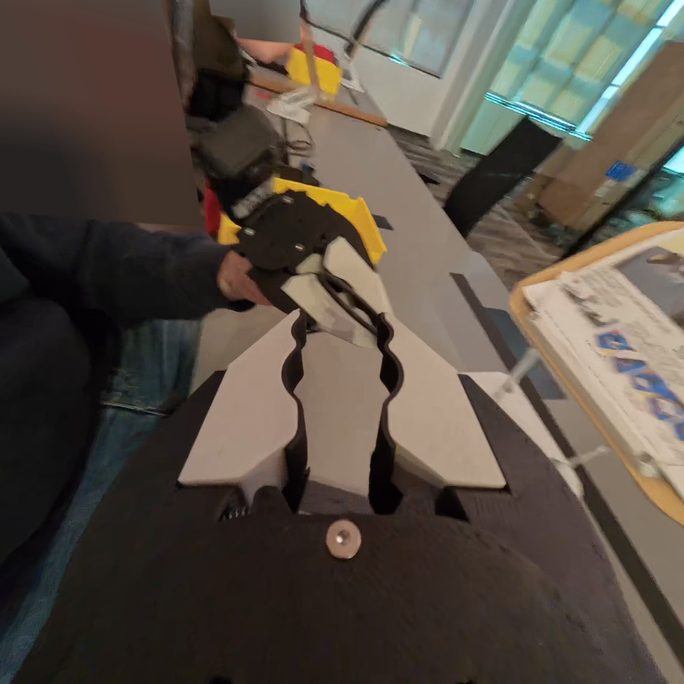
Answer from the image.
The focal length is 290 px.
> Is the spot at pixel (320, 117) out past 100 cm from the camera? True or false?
true
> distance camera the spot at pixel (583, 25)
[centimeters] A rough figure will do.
388 cm
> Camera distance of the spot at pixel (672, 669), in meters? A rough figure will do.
0.33 m
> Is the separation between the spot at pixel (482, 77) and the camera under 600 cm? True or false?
true
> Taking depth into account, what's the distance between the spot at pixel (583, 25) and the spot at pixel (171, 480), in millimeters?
6640 mm
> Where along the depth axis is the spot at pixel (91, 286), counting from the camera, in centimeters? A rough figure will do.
30 cm
